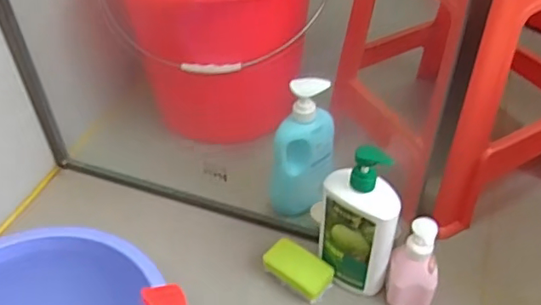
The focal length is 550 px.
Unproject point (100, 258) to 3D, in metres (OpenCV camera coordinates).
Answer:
(-0.235, 0.146, 0.761)

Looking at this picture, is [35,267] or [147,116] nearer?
[35,267]

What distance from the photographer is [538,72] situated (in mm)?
990

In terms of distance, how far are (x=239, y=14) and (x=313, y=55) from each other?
0.16 m

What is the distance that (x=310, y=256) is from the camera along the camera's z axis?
0.85m

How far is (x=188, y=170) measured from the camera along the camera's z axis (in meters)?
1.17

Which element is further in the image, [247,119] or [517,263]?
[247,119]

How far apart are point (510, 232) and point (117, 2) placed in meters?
0.78

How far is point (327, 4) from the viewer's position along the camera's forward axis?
98.2 cm

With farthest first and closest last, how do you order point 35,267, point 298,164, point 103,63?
point 103,63 → point 298,164 → point 35,267

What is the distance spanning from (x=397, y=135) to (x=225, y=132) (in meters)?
0.42

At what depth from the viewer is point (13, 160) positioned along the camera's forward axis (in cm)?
95.4

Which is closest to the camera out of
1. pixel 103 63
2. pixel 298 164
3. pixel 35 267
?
pixel 35 267

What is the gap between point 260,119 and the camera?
1142mm

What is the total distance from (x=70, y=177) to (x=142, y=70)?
0.812 feet

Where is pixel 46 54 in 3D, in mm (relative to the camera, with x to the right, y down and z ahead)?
(-384, -169, 944)

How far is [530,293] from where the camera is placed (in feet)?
2.79

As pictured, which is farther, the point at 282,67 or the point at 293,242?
the point at 282,67

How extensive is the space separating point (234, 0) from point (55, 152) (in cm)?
43.2

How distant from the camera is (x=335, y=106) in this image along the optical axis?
3.417 ft

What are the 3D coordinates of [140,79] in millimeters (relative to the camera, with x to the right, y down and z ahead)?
(-257, -144, 1091)

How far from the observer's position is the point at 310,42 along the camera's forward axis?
104.2 centimetres

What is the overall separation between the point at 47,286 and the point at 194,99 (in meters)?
0.51
